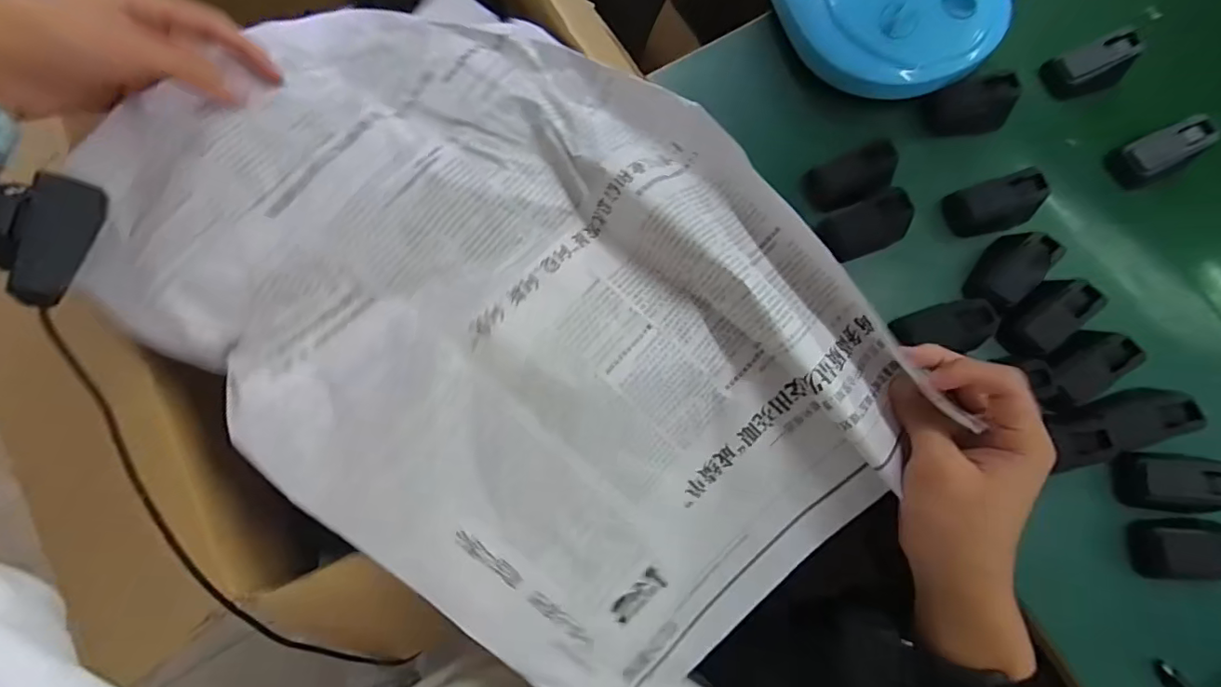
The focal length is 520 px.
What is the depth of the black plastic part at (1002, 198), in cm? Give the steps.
Opposite edges: (944, 219), (1049, 188)
True size ≈ 9.5 cm
Apparent size = √((1049 − 944)² + (219 − 188)²) = 109 px
Distance = focal length × true size ÷ apparent size = 520 × 9.5 ÷ 109 = 45.3 cm
